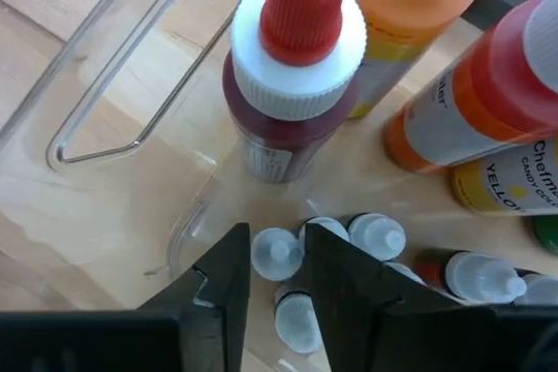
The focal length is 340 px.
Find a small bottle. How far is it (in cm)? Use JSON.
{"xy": [502, 101], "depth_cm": 9.0}
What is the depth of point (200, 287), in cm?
6.5
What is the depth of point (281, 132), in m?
0.09
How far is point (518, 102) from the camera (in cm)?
8.7
